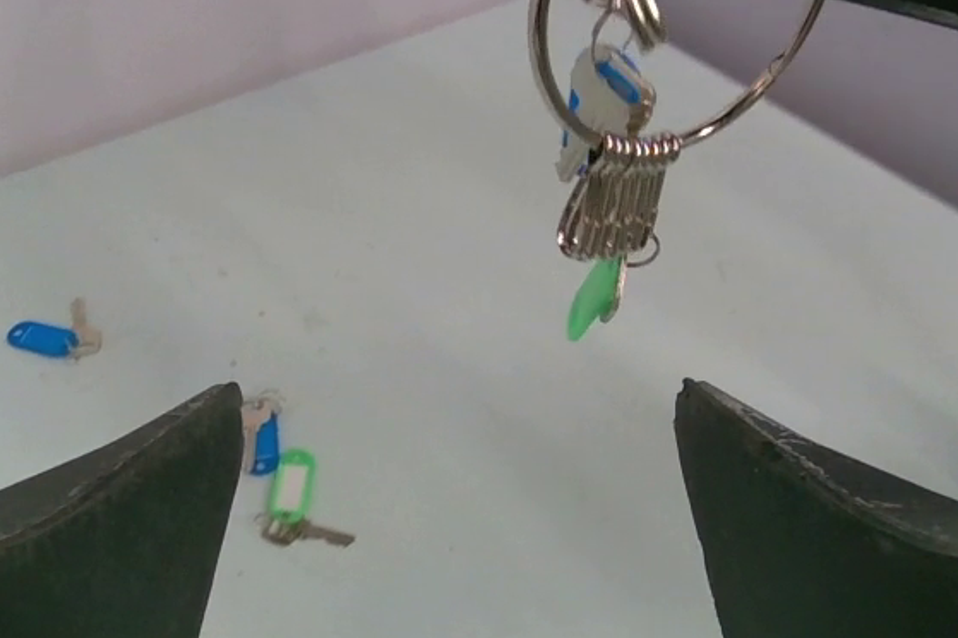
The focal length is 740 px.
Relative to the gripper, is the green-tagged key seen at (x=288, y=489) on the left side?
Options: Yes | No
Yes

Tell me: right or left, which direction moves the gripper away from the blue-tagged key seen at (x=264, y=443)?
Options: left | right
right

